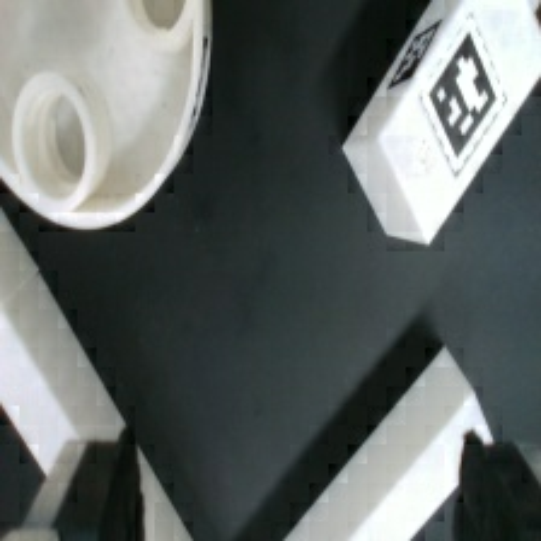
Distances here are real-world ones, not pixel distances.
- direct distance the point at (x=141, y=228)–the point at (x=397, y=518): 153mm.
- the point at (x=421, y=397) vs the point at (x=435, y=175) nearer camera: The point at (x=435, y=175).
- spatial distance the point at (x=249, y=348) to the point at (x=435, y=175): 104mm.
- camera range to the point at (x=141, y=228): 193mm.
- camera-to-point at (x=397, y=518) distance: 192mm.
